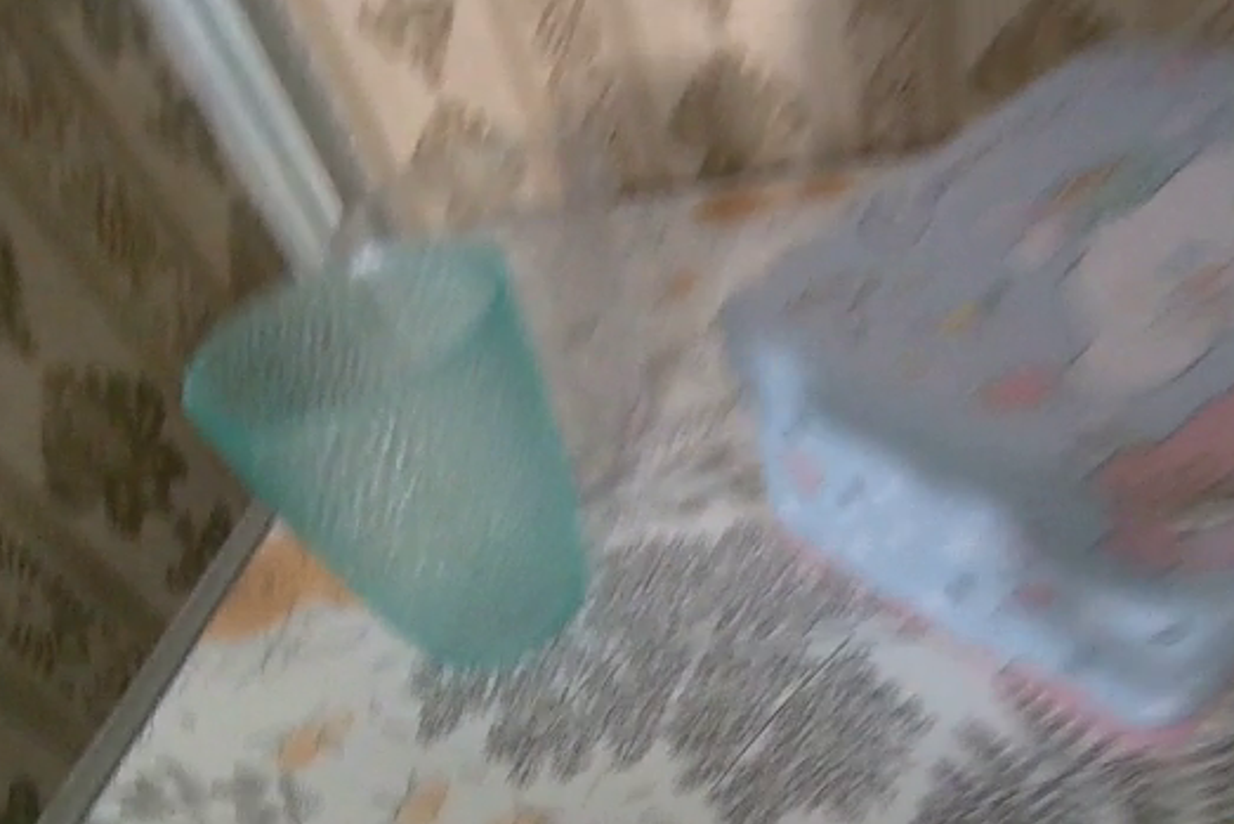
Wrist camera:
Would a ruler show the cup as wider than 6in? Nope
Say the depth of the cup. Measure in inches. About 7.7in
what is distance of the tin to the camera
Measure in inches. About 6.9in
